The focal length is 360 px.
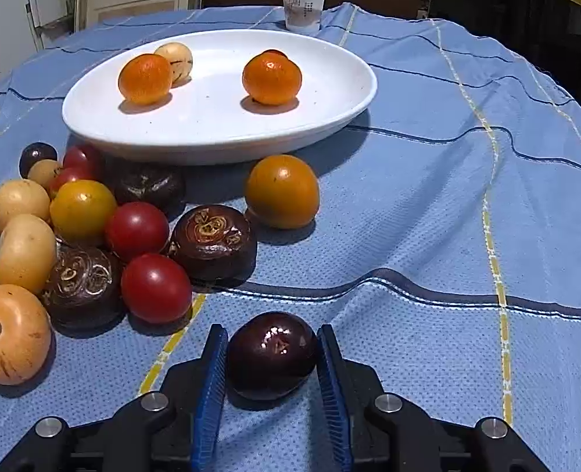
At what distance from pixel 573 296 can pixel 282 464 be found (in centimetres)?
18.2

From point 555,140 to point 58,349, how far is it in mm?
429

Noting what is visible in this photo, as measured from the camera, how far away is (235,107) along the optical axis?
27.3 centimetres

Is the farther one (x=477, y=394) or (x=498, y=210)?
(x=498, y=210)

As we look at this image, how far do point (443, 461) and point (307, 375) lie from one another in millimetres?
58

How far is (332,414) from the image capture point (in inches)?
3.34

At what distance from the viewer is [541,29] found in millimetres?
1860

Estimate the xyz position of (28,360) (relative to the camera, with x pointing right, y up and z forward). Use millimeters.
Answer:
(-107, -51, 111)

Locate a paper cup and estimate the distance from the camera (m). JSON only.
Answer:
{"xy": [304, 3], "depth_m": 0.451}

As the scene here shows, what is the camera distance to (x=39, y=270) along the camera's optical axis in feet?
0.452

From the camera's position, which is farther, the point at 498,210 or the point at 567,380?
the point at 498,210

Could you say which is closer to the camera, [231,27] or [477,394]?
[477,394]

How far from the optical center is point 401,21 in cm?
57.5

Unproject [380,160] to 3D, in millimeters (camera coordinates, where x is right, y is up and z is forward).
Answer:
(62, 52, 240)

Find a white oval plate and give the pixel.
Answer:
[329,117]

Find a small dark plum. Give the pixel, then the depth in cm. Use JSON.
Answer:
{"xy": [272, 355], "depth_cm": 10.6}

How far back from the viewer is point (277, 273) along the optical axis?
0.170m

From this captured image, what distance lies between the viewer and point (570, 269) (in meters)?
0.173

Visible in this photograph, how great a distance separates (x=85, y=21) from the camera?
1.211m

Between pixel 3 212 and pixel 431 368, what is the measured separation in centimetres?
23.1
